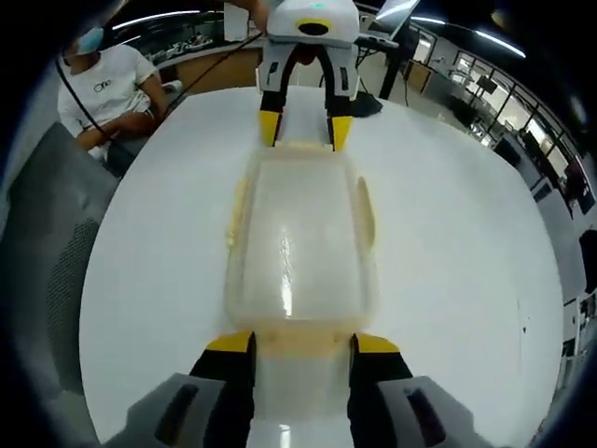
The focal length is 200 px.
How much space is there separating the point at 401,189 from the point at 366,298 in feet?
0.439

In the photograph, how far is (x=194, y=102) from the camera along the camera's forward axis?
28.1 cm

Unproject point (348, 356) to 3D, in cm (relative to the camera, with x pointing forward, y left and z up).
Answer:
(11.7, -3.4, -8.3)

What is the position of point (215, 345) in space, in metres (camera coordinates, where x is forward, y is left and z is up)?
(0.081, 0.042, -0.054)

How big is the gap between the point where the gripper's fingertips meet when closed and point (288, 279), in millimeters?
34

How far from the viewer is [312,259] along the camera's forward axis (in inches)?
5.91

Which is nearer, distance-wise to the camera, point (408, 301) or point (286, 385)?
point (286, 385)

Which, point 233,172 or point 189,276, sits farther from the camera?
point 233,172

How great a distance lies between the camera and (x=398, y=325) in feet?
0.432

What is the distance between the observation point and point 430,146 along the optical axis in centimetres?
26.2

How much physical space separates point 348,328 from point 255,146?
0.212 m

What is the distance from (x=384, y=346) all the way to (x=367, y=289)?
62 millimetres

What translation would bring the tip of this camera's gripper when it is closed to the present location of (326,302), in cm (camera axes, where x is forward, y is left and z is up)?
(0.8, -0.9, 0.8)

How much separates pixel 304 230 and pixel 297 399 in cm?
13.3

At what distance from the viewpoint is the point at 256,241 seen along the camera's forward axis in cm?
15.5

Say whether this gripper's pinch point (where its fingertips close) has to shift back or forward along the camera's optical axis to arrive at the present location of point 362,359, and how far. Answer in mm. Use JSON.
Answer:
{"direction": "back", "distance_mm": 53}

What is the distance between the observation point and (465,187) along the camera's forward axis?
0.224 metres

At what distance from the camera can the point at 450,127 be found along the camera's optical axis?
34.3 cm

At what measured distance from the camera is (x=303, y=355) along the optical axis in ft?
0.382

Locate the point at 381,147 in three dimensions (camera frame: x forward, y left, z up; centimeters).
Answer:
(23.3, -11.2, 12.5)

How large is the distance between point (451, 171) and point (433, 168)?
52 millimetres

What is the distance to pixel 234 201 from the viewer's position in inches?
6.76

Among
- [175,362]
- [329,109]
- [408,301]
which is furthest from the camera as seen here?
[329,109]

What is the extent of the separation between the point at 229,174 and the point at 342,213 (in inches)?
4.80

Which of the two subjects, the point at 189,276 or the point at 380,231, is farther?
the point at 380,231

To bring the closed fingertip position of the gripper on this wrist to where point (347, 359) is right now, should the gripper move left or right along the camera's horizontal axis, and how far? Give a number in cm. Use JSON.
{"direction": "right", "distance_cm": 2.3}

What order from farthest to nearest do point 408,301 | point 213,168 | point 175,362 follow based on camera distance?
point 213,168, point 408,301, point 175,362
